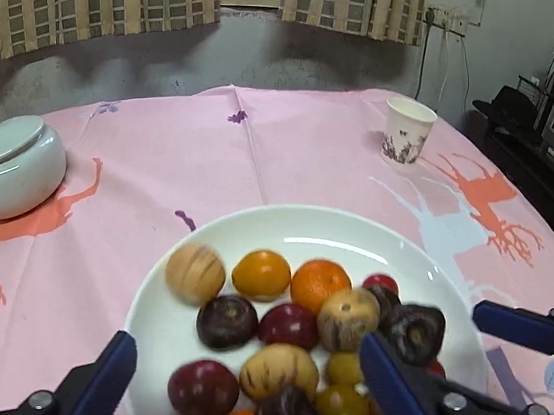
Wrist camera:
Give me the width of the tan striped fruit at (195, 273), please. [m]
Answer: I'd put it at 0.043 m.
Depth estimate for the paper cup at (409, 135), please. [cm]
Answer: 36.6 cm, roughly.
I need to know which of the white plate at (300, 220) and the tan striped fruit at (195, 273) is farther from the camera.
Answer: It's the white plate.
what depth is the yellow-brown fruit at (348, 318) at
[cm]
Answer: I'd say 18.7 cm.
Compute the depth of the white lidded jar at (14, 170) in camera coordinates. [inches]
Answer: Looks like 10.7 in.
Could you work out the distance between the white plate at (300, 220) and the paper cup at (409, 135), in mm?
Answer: About 219 mm.
